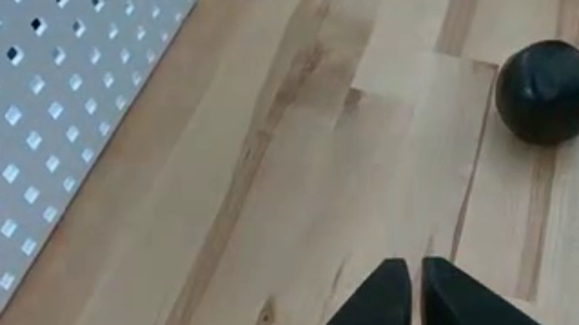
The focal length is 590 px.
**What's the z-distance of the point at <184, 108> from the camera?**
about 37.8 cm

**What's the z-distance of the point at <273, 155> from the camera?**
about 34.9 cm

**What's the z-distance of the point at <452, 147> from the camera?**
about 33.6 cm

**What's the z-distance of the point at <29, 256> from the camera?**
about 32.4 cm

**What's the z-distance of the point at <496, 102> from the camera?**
about 32.8 cm

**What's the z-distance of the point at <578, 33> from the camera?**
about 37.4 cm

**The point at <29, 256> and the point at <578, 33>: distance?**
about 35.8 cm

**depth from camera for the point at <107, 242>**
about 33.1 cm

